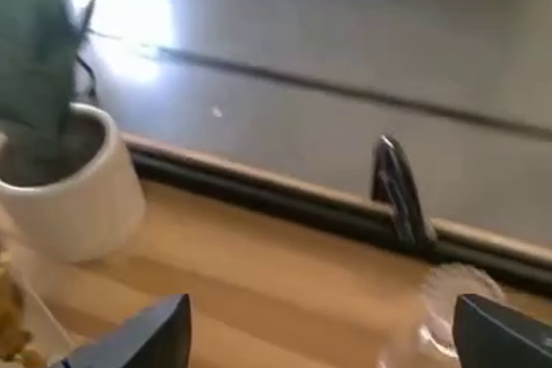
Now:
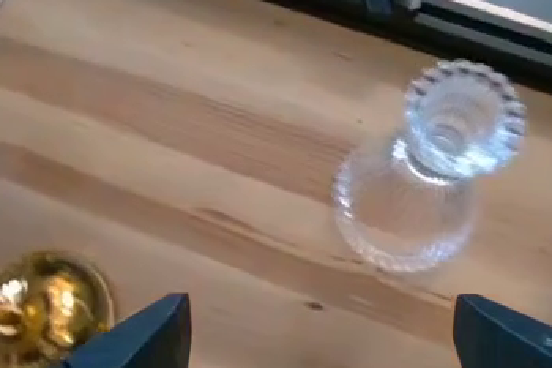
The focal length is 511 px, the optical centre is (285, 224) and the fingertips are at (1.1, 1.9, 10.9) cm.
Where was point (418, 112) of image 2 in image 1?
[431, 297]
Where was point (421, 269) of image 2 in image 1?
out of view
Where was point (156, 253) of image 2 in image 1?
out of view
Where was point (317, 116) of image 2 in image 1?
[363, 313]
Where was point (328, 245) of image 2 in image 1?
out of view
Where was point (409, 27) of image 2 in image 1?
[429, 251]
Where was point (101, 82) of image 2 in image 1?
[203, 287]
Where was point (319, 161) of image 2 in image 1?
[365, 348]
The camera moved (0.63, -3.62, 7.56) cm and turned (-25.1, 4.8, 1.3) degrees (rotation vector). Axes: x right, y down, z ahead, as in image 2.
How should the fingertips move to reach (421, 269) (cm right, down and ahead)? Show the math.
In image 1: out of view, so can't triangulate
Depth ~ 23.5 cm
Right of the camera = (x - centre x) * depth / focal length = (421 - 285) * 23.5 / 511 = 6.3 cm
Down from the camera = (y - centre y) * depth / focal length = (269 - 224) * 23.5 / 511 = 2.1 cm
Offset = (right, down, depth) - fingertips = (6.3, 2.1, 23.5) - (1.1, 1.9, 10.9) = (5.2, 0.2, 12.6) cm
Between the fingers? no
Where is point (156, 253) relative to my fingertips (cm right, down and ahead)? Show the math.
In image 1: out of view, so can't triangulate
Depth ~ 23.6 cm
Right of the camera = (x - centre x) * depth / focal length = (156 - 285) * 23.6 / 511 = -6.0 cm
Down from the camera = (y - centre y) * depth / focal length = (253 - 224) * 23.6 / 511 = 1.3 cm
Offset = (right, down, depth) - fingertips = (-6.0, 1.3, 23.6) - (1.1, 1.9, 10.9) = (-7.1, -0.6, 12.7) cm
Between the fingers? no
